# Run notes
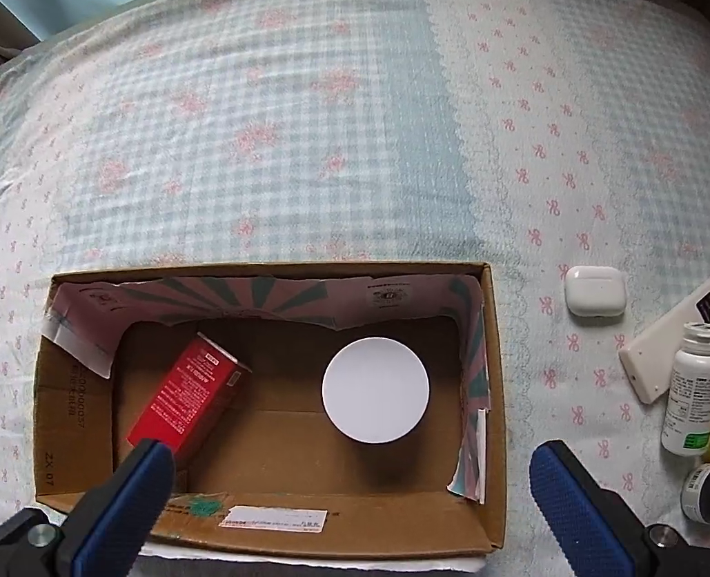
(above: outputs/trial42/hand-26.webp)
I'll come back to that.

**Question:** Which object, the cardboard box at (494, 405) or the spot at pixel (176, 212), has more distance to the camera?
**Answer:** the spot at pixel (176, 212)

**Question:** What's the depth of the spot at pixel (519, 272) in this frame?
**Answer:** approx. 13.3 in

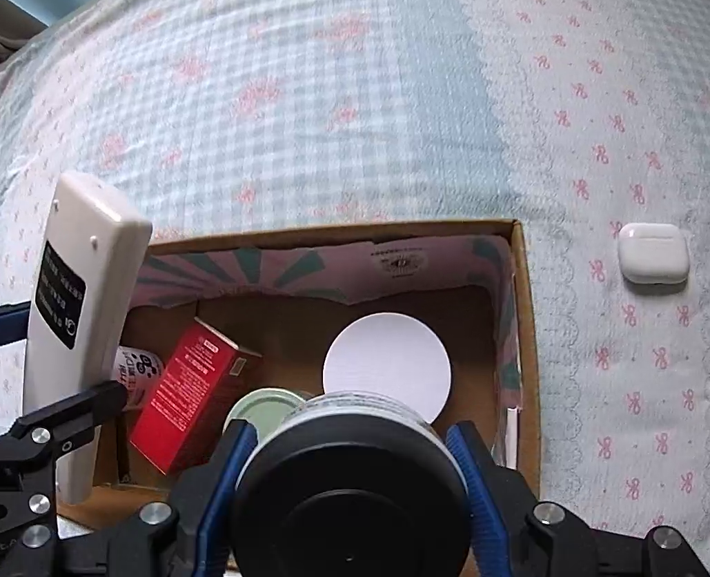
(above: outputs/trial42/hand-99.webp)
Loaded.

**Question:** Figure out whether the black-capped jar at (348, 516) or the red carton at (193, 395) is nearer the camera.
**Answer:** the black-capped jar

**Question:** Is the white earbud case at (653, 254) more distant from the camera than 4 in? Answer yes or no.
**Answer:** yes

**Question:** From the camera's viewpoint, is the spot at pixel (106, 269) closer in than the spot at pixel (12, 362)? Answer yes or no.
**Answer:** yes

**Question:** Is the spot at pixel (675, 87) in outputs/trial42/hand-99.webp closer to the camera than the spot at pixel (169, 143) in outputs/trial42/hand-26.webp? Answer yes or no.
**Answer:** yes

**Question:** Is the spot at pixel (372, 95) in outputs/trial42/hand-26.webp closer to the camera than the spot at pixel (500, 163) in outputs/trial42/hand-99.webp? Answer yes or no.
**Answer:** no

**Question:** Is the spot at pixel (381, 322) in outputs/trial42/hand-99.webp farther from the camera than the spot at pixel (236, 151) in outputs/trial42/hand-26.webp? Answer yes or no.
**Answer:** no

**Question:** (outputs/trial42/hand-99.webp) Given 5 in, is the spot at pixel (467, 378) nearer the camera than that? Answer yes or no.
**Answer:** no

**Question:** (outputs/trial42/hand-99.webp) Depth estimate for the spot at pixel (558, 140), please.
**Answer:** approx. 11.1 in

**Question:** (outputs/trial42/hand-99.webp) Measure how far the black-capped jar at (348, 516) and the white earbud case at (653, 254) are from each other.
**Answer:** approx. 10.8 in

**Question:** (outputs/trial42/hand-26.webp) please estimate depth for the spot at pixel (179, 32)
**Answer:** approx. 18.6 in

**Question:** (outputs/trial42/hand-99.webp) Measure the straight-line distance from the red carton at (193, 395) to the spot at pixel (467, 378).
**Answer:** approx. 6.9 in

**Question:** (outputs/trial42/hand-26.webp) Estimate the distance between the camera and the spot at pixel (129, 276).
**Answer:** approx. 10.4 in

